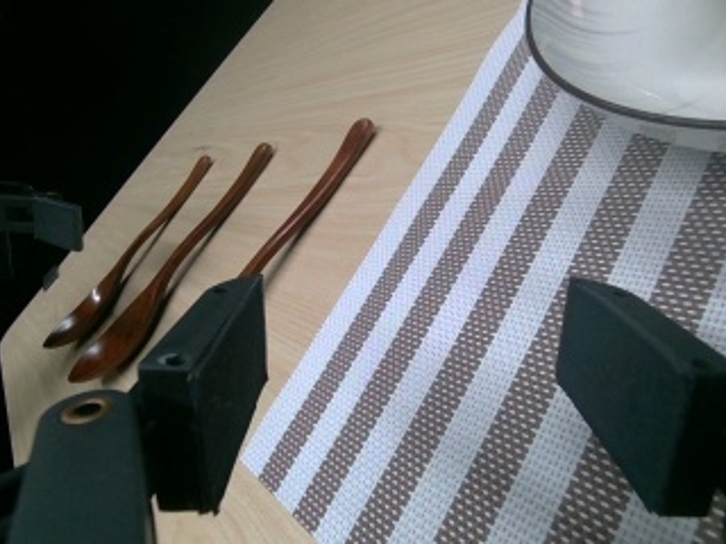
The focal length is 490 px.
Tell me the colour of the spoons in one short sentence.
The spoons are reddish-brown.
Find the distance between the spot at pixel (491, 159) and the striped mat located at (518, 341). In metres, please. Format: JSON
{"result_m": 0.078}
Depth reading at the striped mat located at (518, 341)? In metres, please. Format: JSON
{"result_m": 0.131}
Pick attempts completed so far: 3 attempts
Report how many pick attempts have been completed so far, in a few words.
3 attempts completed
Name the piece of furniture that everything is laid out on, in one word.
Table
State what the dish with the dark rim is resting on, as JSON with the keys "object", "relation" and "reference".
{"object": "dish with the dark rim", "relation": "on", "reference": "striped mat"}
